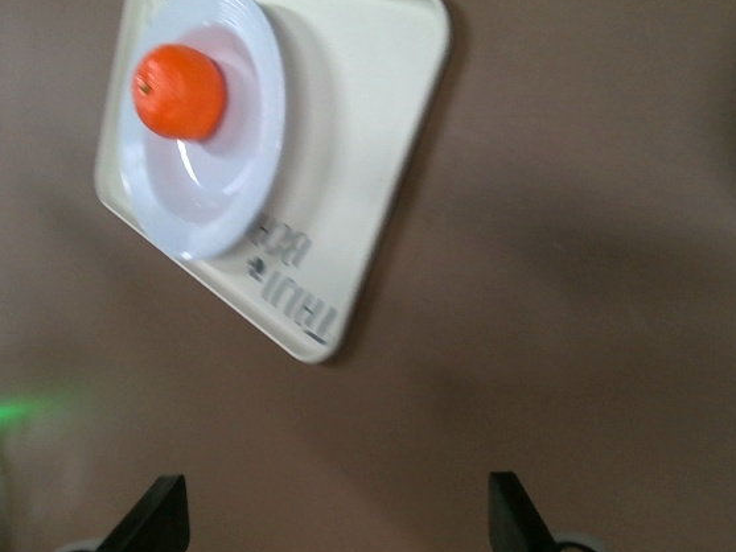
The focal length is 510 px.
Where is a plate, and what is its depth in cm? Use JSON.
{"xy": [218, 173], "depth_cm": 44.9}
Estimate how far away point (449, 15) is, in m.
0.313
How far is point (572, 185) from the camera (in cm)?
27.4
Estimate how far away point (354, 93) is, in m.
0.359
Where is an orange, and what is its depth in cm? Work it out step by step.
Position in the image: (180, 91)
Opposite edges: (165, 136), (194, 49)
Size in pixels = sqrt((194 - 165)^2 + (136 - 49)^2) = 92 px
Actual size ≈ 7.3 cm
Distance from the camera = focal length * actual size / size in pixels = 510 * 7.3 / 92 = 40.5 cm
